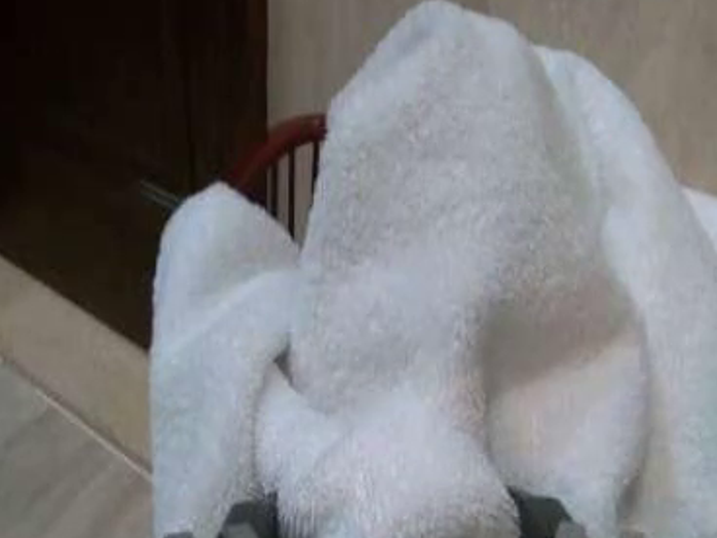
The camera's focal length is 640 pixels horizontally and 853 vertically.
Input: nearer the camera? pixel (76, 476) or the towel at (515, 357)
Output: the towel at (515, 357)
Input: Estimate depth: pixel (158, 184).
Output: around 74.2 cm
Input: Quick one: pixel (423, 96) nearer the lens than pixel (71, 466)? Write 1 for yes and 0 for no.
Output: 1
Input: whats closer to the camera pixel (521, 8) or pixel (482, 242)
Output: pixel (482, 242)
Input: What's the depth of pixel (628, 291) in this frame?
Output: around 24.1 cm
